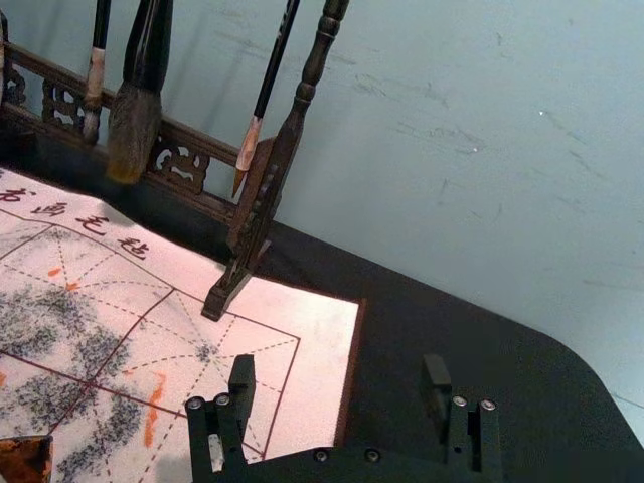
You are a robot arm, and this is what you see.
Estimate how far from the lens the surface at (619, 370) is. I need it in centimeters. ~45.2 cm
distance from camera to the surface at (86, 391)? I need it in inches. ~8.1 in
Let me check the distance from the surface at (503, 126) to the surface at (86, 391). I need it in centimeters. ~37.7 cm
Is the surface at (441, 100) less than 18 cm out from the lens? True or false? false
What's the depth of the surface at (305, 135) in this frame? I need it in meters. ~0.395 m
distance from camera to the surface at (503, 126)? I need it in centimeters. ~36.0 cm
